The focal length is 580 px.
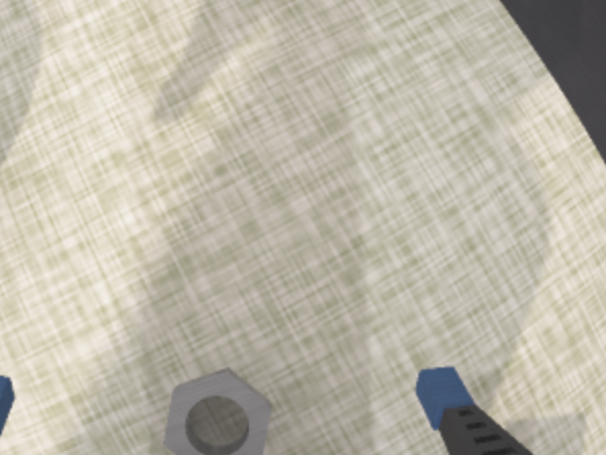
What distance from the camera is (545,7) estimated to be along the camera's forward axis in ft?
0.773

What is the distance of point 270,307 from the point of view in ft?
0.668

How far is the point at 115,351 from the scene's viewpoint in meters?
0.196

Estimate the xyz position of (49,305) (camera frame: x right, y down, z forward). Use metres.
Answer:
(-0.090, 0.029, 0.195)

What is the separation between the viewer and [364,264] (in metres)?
0.209

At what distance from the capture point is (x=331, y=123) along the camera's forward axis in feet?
0.709

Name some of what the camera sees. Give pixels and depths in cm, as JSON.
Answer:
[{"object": "nut", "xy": [215, 453], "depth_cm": 18.2}]

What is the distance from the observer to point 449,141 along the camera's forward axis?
0.220 metres

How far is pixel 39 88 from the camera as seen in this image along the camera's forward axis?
0.678 feet

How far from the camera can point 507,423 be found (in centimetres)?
20.6
